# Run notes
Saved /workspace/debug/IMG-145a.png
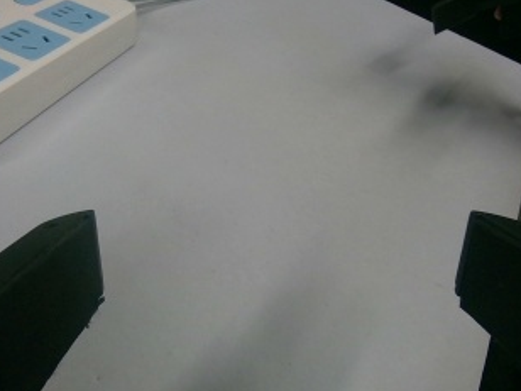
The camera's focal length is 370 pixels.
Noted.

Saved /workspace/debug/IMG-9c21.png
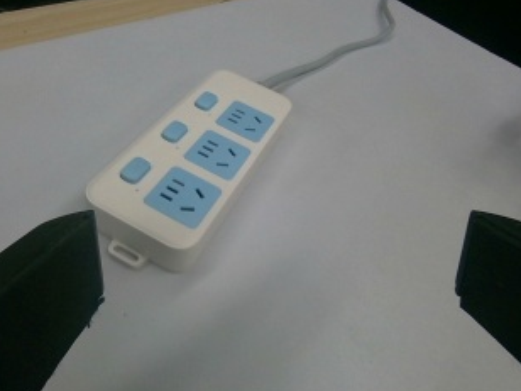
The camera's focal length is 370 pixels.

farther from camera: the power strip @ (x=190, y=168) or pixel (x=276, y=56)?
pixel (x=276, y=56)
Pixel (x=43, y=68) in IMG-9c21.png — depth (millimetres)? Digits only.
293
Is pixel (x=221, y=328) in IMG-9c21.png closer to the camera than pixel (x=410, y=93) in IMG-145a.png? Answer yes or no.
Yes
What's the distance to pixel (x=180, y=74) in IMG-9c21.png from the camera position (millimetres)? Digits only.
332
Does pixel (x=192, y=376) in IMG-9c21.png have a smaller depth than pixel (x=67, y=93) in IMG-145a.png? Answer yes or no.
Yes
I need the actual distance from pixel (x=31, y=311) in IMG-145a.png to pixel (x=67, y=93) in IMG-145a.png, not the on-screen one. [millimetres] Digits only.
203
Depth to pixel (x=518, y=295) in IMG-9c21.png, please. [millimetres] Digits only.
73
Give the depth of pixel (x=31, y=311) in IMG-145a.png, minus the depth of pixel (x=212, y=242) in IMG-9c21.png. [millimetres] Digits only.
-169
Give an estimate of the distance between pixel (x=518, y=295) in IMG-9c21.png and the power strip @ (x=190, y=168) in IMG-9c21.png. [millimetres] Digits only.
182
